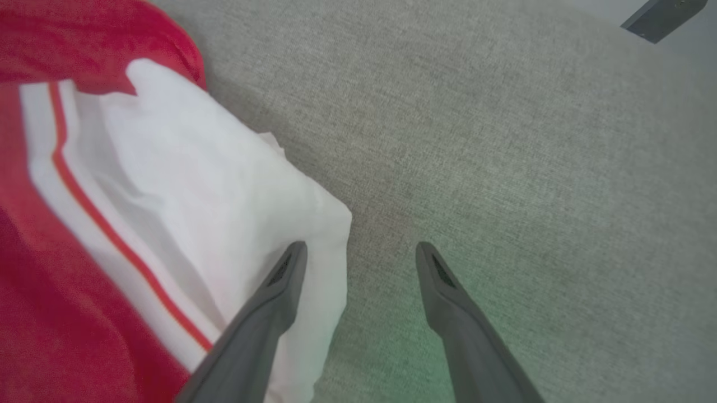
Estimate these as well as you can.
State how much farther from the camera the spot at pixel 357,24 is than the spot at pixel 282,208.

5.2 cm

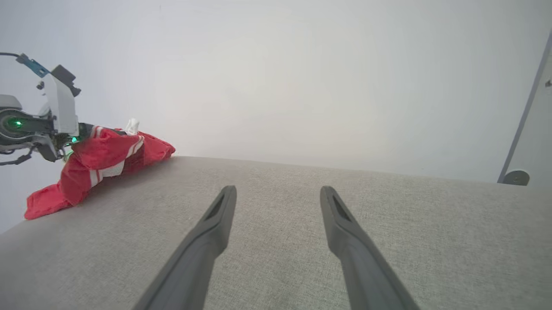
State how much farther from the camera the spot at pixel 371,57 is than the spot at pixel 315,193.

11.0 cm

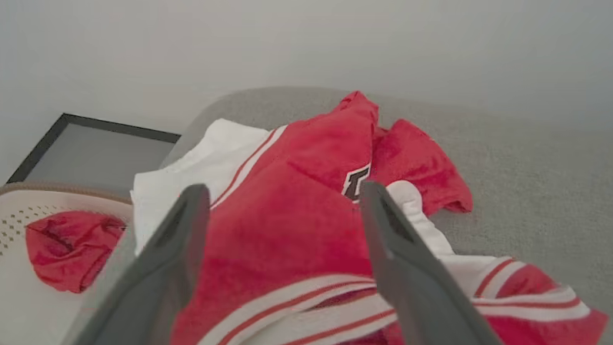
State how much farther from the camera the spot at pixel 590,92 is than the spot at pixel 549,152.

7.2 cm

